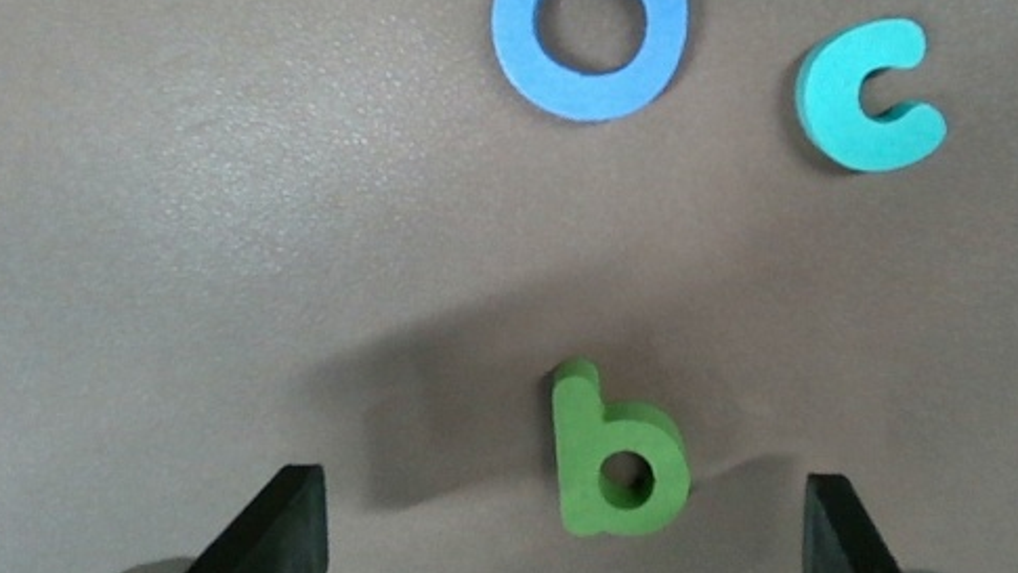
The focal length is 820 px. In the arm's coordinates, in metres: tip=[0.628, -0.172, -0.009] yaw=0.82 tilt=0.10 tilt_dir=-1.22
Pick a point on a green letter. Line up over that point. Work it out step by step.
Green letter: pixel (595, 431)
Where the gripper would land: (566, 511)
Error right in the picture ≈ 0.007 m
Error up in the picture ≈ 0.023 m
Picture right, in the arm's axes = (cos(yaw), sin(yaw)) = (cos(0.82), sin(0.82)) = (0.682, 0.731)
Picture up, in the arm's axes = (-sin(yaw), cos(yaw)) = (-0.731, 0.682)
Move = error right * picture right + error up * picture up = 0.007 * (0.682, 0.731) + 0.023 * (-0.731, 0.682) = (-0.012, 0.021) m
Target = tip + move = (0.628, -0.172) + (-0.012, 0.021) = (0.616, -0.151) m
Distance to move = sqrt((-0.012)^2 + 0.021^2) = 0.024 m
Lined up already (within 0.02 m)? 0.024 >= 0.02, so no
